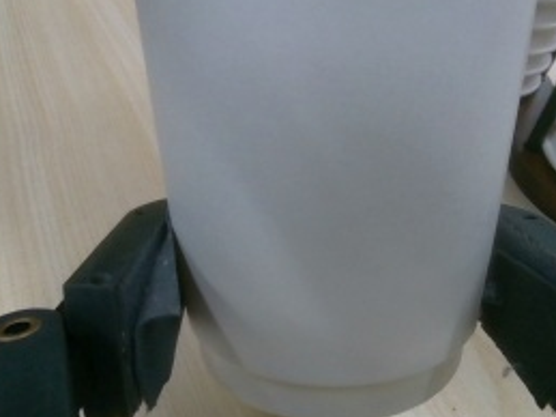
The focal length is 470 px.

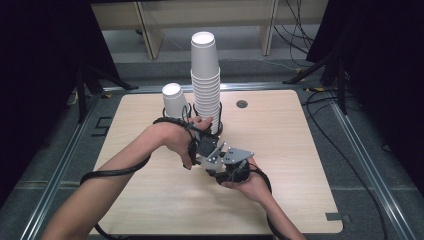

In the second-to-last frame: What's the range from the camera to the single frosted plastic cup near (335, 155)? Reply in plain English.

0.059 m.

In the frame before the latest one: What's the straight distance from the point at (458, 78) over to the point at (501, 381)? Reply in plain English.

It comes to 0.122 m.

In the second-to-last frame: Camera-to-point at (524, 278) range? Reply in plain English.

It's 0.076 m away.

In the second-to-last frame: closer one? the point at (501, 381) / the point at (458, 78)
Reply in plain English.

Pretty sure it's the point at (458, 78).

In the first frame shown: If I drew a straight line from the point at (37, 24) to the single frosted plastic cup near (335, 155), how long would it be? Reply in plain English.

Around 0.284 m, point to point.

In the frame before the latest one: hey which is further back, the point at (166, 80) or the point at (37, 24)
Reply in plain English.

Farther: the point at (37, 24)

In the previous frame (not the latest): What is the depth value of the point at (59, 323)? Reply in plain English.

Approximately 0.061 m.

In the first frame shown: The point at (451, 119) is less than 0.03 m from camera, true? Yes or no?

no

